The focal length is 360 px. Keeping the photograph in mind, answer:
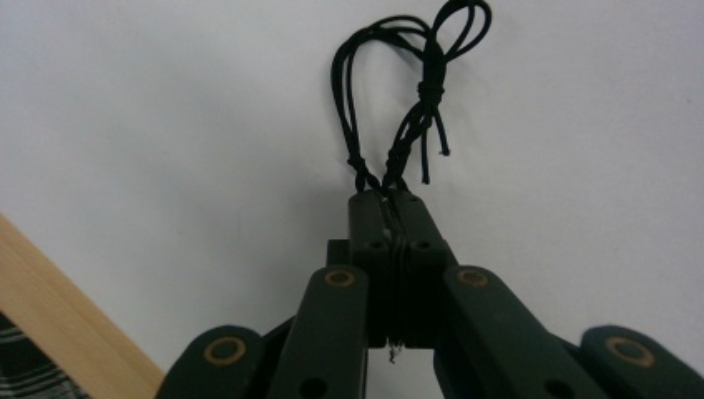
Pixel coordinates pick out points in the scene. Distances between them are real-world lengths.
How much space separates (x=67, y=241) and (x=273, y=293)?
0.08 metres

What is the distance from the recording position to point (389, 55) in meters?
0.11

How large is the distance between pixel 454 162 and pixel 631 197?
56mm

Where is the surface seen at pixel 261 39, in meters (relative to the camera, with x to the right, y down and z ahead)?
(-0.029, -0.051, 0.116)

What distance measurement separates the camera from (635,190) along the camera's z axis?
0.11 meters

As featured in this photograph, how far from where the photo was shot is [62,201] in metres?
0.13

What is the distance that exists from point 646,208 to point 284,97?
12.0cm

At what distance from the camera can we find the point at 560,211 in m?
0.12

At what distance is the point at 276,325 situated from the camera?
0.415 ft

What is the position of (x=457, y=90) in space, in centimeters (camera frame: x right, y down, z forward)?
(3.3, -3.4, 11.3)

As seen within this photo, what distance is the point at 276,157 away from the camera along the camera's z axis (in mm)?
119

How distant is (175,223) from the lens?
0.12 m

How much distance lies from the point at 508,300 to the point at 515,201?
5.8 centimetres

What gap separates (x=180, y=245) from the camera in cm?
12.6

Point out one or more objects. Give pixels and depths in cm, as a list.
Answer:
- white table mat (168, 125): 12.1 cm
